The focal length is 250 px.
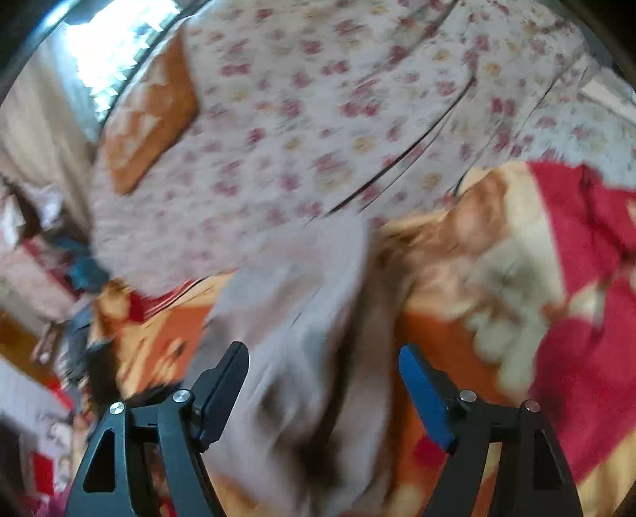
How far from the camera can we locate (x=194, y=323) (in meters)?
0.437

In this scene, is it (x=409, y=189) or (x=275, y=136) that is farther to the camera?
(x=275, y=136)

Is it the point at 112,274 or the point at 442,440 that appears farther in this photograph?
the point at 112,274

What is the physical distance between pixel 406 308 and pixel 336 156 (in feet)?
0.709

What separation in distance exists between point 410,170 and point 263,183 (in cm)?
21.9

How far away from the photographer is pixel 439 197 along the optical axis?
281 millimetres

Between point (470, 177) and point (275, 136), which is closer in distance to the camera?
point (470, 177)

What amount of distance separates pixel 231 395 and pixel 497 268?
24.2 cm

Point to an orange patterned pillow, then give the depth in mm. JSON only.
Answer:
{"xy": [146, 115], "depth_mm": 326}

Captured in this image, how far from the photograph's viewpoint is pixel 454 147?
235 mm

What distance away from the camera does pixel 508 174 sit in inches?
7.48

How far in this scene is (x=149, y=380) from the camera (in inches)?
15.43

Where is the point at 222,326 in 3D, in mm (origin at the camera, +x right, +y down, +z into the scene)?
(-110, 50, 261)

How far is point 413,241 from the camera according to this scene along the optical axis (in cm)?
28.8

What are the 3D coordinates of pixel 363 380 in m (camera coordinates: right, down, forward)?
(0.035, 0.077, 0.181)

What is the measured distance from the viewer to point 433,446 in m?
0.137

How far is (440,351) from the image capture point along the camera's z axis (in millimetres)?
186

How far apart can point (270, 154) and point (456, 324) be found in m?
0.339
